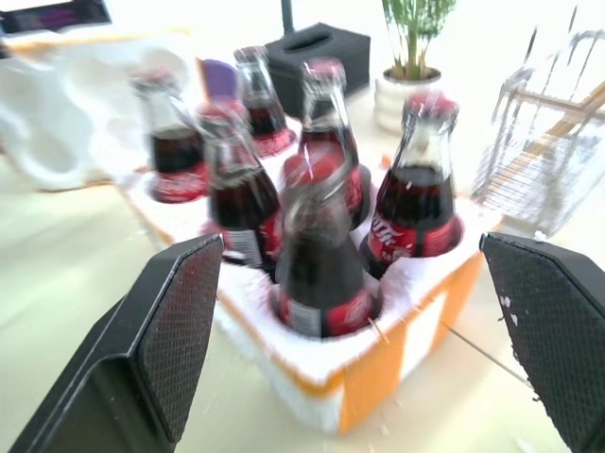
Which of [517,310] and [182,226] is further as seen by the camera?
[182,226]

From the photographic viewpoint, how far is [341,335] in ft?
0.626

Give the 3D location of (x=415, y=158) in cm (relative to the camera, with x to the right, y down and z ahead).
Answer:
(6.4, -3.7, 20.5)

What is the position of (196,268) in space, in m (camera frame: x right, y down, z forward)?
(-0.022, 0.009, 0.081)

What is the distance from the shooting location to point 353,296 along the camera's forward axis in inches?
7.38

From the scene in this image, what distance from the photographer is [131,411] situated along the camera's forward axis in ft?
0.197

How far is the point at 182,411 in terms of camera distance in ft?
0.230

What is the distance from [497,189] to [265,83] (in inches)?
10.05

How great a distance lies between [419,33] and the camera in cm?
48.1

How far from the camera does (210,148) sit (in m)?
0.212

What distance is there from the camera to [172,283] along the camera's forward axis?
0.069 metres

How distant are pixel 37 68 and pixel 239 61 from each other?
0.254 m

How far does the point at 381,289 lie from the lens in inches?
8.35

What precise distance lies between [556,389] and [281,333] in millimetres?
140

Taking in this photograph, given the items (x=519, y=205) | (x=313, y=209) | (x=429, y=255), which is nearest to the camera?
(x=313, y=209)

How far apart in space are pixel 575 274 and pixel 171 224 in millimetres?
244

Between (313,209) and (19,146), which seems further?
(19,146)

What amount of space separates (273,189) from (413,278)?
10.2 centimetres

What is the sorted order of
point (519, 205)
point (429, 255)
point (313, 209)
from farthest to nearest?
point (519, 205)
point (429, 255)
point (313, 209)

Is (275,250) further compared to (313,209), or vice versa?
(275,250)

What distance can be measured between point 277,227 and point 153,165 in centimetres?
11.7

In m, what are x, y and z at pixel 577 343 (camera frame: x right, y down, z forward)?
(0.049, 0.021, 0.065)

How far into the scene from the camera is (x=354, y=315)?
0.190 m
